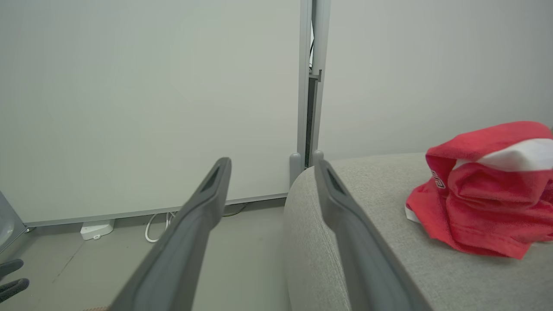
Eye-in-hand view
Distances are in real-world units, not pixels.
Distance (the spot at pixel column 498, row 200, the spot at pixel column 384, row 191): 135 millimetres
seat position in the image: column 410, row 249
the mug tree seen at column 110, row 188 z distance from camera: not in this picture
farther item, the garment vs the spot at pixel column 77, row 139: the spot at pixel column 77, row 139
